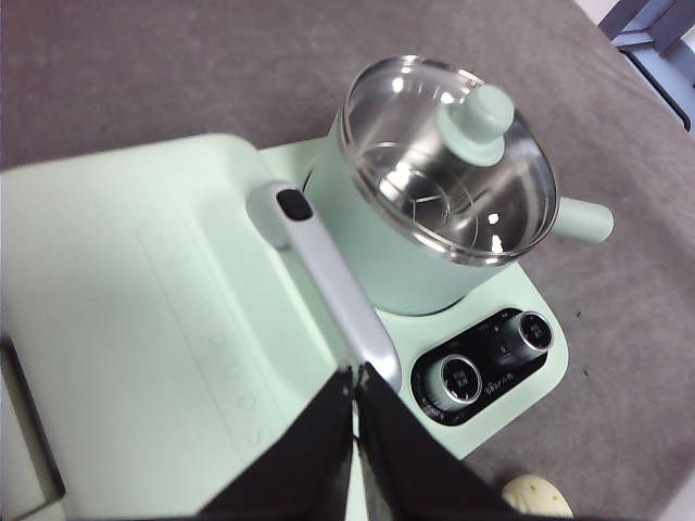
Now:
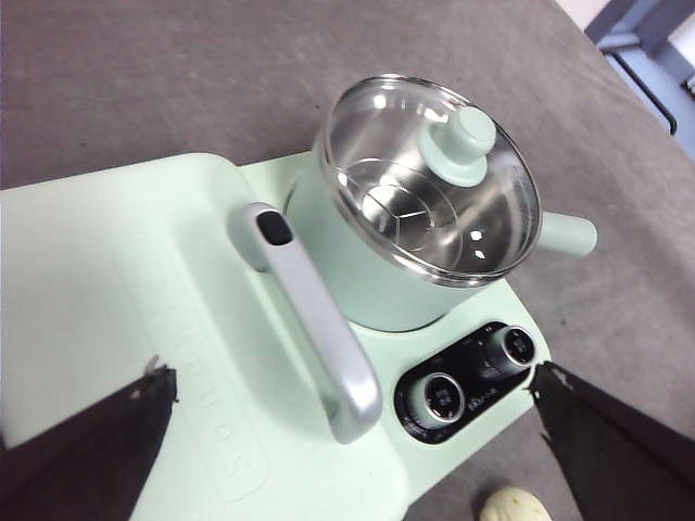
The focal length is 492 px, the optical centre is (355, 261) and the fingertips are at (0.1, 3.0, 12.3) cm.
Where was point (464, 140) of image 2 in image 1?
[482, 118]
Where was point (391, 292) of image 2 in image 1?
[410, 272]
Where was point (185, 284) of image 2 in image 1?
[207, 260]
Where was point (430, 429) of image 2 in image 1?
[447, 411]
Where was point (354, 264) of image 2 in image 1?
[374, 243]
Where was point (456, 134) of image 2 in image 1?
[474, 112]
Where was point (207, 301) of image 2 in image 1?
[229, 276]
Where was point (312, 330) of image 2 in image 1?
[333, 303]
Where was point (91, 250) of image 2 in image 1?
[116, 225]
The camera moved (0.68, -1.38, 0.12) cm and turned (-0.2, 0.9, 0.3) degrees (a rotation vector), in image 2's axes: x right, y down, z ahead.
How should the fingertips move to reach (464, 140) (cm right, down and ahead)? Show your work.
In image 1: (482, 118)
Lens distortion: small
Without the rotation = (482, 118) rotated by (0.2, -0.9, -0.3) degrees = (473, 116)
Disparity in y = 116 − 140 = -24 px
Pixels from centre = 116 − 261 = -145 px
Depth = (focal length × move down − pixels from centre × move ahead) ÷ disparity = (492 × (-1.38) − (-145) × 0.12) ÷ (-24) = (-678.96 − (-17.4)) ÷ (-24) = -661.56 ÷ (-24) = 27.6 cm
Right of the camera = (x − centre x) × depth ÷ focal length = (464 − 355) × 27.6 ÷ 492 = 6.1 cm
Down from the camera = (y − centre y) × depth ÷ focal length = (140 − 261) × 27.6 ÷ 492 = -6.8 cm
From the fingertips = (right, down, depth) − fingertips = (6.1, -6.8, 27.6) − (0.1, 3.0, 12.3) = (6.0, -9.8, 15.3) cm
Between the fingers? no
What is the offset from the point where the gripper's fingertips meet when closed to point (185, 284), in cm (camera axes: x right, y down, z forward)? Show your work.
In image 1: (207, 260)
Lens distortion: small
Without the rotation = (207, 260) rotated by (0.2, -0.9, -0.3) degrees = (199, 259)
Disparity in y = 259 − 284 = -25 px
Pixels from centre = 259 − 261 = -2 px
Depth = (focal length × move down − pixels from centre × move ahead) ÷ disparity = (492 × (-1.38) − (-2) × 0.12) ÷ (-25) = (-678.96 − (-0.24)) ÷ (-25) = -678.72 ÷ (-25) = 27.1 cm
Right of the camera = (x − centre x) × depth ÷ focal length = (185 − 355) × 27.1 ÷ 492 = -9.4 cm
Down from the camera = (y − centre y) × depth ÷ focal length = (284 − 261) × 27.1 ÷ 492 = 1.3 cm
From the fingertips = (right, down, depth) − fingertips = (-9.4, 1.3, 27.1) − (0.1, 3.0, 12.3) = (-9.5, -1.7, 14.8) cm
Between the fingers? no
